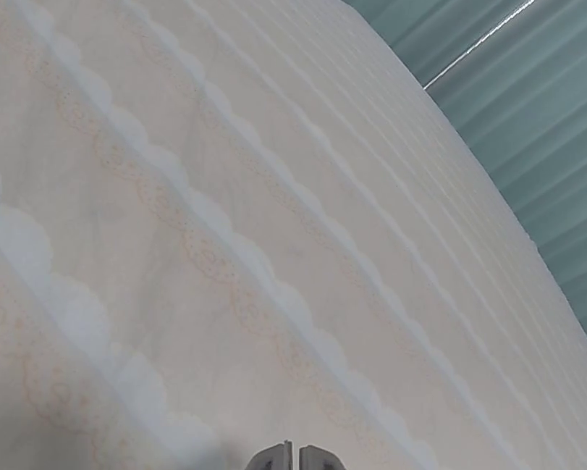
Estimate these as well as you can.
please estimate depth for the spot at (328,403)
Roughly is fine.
6 in.
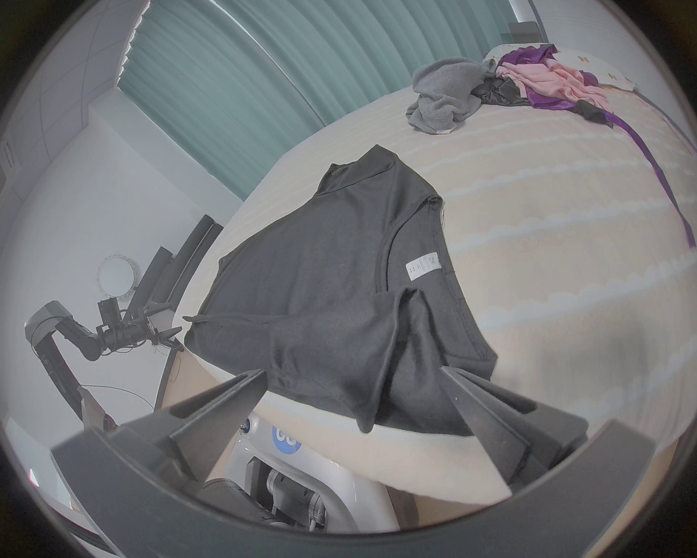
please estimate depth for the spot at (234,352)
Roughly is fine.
10 in.
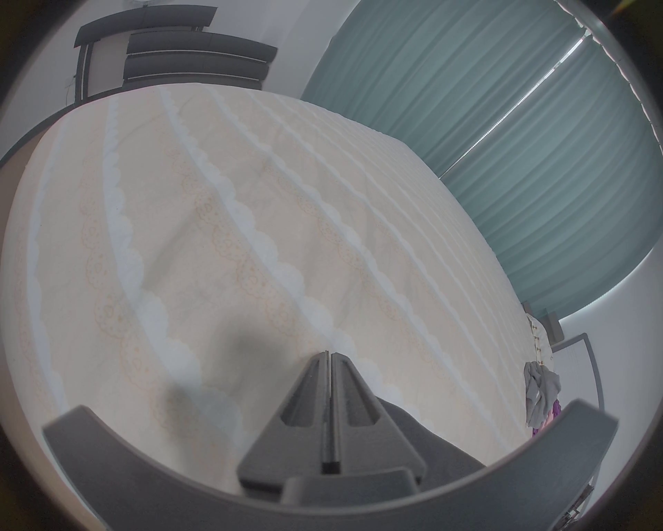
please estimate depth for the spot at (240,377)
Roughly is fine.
3 in.
